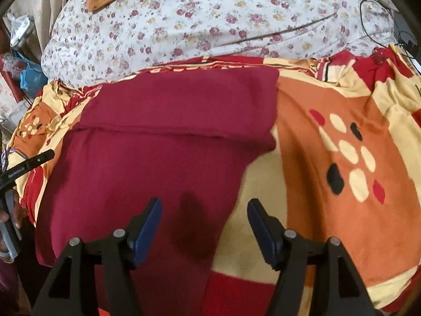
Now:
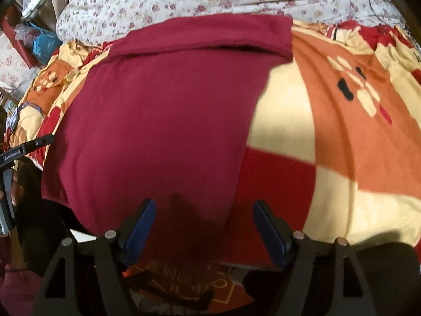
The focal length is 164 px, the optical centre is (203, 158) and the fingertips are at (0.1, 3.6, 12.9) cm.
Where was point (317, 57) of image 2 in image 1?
[305, 129]
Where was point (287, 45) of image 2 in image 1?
[269, 129]
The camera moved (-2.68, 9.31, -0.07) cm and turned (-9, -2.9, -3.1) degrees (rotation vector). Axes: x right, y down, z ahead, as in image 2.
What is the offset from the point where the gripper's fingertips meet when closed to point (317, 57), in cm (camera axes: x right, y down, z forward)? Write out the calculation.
Match in image 1: (305, 129)
Lens distortion: too large to triangulate
Depth ≈ 15.6 cm
Right of the camera ≈ 16.2 cm
Down from the camera ≈ -14.3 cm
From the fingertips = (right, down, depth) - fingertips = (16.2, -14.3, 15.6) - (0.1, 3.6, 12.9) = (16.1, -17.9, 2.7) cm
Between the fingers? no
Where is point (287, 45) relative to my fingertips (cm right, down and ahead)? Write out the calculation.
Match in image 1: (269, 129)
Lens distortion: too large to triangulate
Depth ≈ 15.5 cm
Right of the camera ≈ 11.0 cm
Down from the camera ≈ -14.8 cm
From the fingertips = (right, down, depth) - fingertips = (11.0, -14.8, 15.5) - (0.1, 3.6, 12.9) = (10.9, -18.4, 2.6) cm
Between the fingers? no
